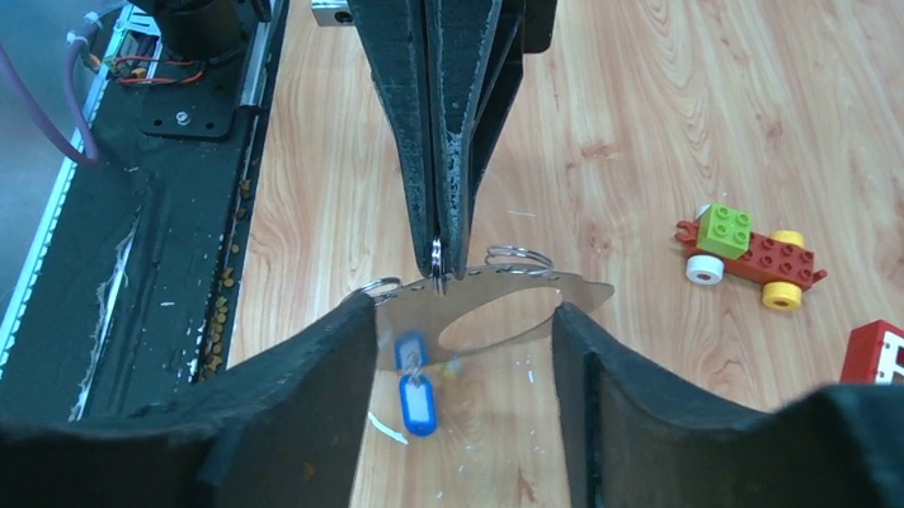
With y growing downward, would a filter keeping objects whose y is smaller than the y of the blue tag at 419,404 keep the red-yellow-green block toy at 752,255?
1. no
2. yes
-> 2.
Sweeping your eyes across this photo in one direction, from which side, right or left, should you start so that the red-yellow-green block toy at 752,255 is seen before the blue tag at 419,404?
1. left
2. right
-> 2.
Which way should a virtual pan shift the view, right or left, so that the red-yellow-green block toy at 752,255 drifts toward the centre?
1. right
2. left
-> 1.
